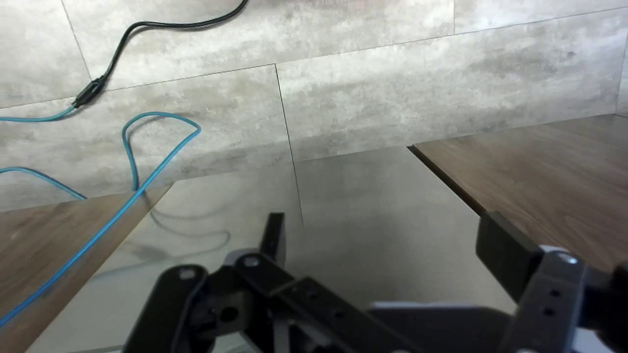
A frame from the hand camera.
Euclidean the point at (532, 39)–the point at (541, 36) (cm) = 2.3
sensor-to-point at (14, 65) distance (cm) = 87.7
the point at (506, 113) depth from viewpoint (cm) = 95.3
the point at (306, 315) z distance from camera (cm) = 8.5
